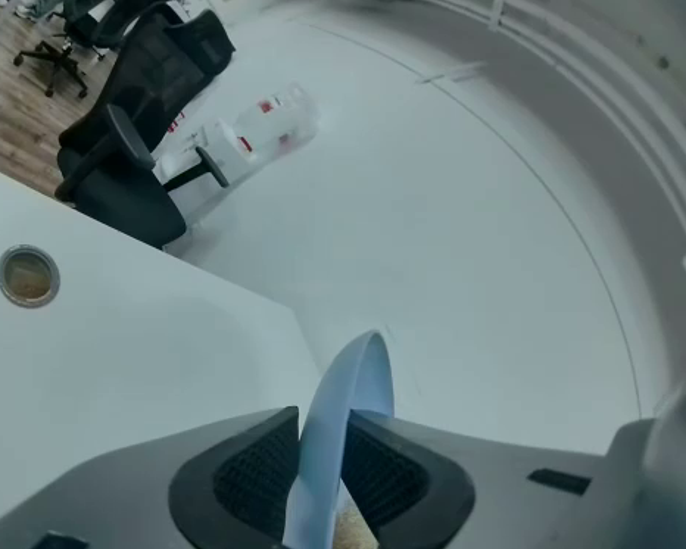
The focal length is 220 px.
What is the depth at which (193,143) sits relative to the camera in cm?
96.3

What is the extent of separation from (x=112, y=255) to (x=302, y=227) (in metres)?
0.85

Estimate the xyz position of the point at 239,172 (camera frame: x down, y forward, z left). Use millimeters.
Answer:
(-594, 1145, 572)

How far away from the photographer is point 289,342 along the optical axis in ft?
2.12

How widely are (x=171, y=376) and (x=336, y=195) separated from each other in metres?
1.00

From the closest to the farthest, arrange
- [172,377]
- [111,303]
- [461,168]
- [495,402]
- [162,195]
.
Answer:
[111,303]
[172,377]
[495,402]
[162,195]
[461,168]

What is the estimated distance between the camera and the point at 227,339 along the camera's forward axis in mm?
362

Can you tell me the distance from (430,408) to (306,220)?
3.126 ft

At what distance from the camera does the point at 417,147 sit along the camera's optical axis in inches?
42.23

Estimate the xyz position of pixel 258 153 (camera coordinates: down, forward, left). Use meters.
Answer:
(-0.703, 1.155, 0.462)

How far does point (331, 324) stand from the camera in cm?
87.0

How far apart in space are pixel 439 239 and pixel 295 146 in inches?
36.74

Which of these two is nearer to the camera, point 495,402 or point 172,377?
point 172,377

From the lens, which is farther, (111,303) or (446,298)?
(446,298)

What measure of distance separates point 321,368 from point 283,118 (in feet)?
4.15

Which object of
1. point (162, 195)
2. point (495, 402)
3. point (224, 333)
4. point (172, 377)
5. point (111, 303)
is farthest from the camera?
point (162, 195)

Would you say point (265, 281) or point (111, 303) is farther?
point (265, 281)

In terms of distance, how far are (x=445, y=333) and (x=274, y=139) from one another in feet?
4.22

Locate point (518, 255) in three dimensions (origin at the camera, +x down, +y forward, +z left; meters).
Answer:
(-0.099, 0.849, -0.754)

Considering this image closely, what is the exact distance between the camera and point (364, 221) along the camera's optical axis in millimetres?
987

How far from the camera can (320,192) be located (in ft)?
3.51

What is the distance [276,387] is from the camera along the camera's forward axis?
0.43 meters

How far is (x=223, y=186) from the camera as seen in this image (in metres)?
0.92
